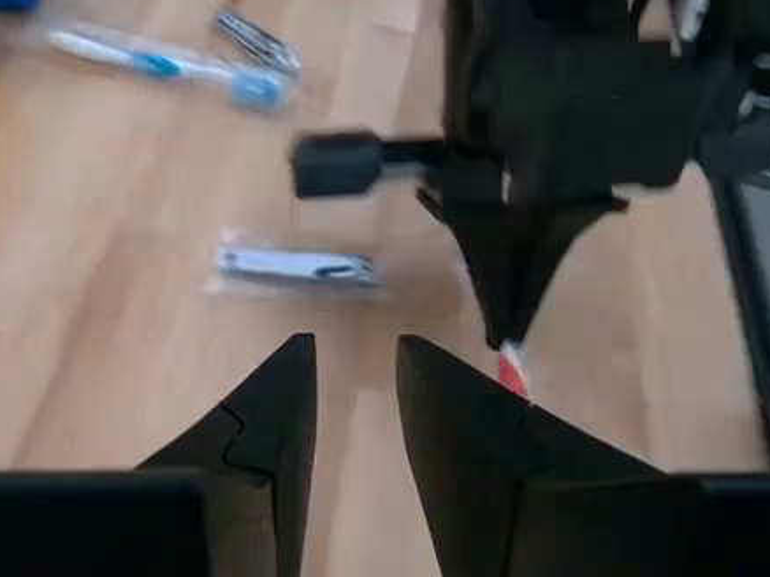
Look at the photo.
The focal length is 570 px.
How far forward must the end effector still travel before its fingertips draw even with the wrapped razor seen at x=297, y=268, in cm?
17.2 cm
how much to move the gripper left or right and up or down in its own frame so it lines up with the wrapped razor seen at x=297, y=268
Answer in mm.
left: 15 mm, down: 44 mm
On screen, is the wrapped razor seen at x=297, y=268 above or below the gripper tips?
above
